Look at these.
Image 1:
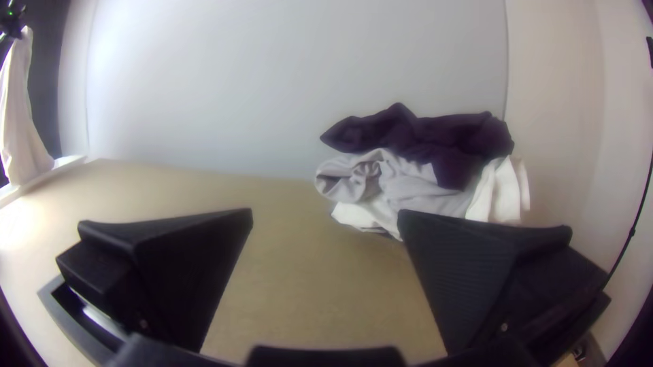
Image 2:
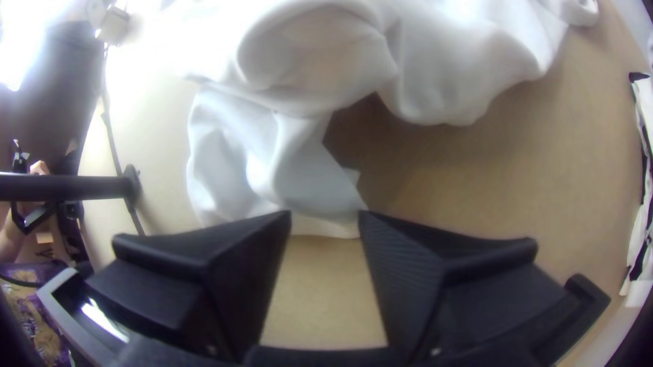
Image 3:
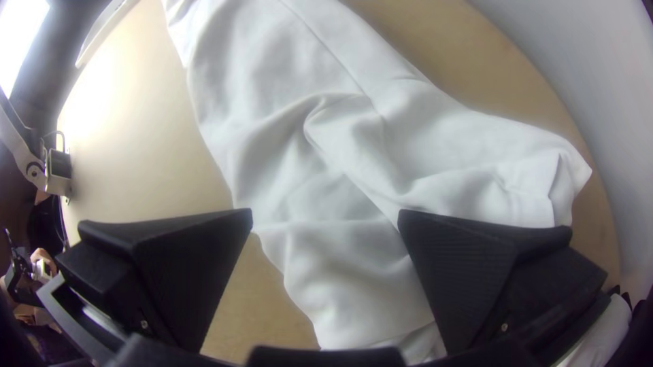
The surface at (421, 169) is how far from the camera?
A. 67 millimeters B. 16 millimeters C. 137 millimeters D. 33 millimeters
C
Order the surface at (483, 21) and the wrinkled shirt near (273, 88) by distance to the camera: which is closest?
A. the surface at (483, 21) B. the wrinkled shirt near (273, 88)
B
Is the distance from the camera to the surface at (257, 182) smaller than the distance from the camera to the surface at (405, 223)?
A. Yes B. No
B
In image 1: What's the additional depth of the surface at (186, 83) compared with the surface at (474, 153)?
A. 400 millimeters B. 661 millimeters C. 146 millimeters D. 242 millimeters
A
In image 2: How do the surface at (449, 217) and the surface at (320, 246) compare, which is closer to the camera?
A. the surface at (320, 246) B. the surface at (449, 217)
B
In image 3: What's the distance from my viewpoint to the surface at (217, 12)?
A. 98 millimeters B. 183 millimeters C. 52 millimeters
B
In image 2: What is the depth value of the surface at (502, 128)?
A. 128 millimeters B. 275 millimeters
A
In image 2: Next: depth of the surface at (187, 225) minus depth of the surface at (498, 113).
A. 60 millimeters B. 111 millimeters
A
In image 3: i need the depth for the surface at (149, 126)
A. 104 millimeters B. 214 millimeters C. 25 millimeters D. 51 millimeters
B
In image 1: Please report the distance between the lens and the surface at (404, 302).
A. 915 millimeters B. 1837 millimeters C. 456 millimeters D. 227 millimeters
D
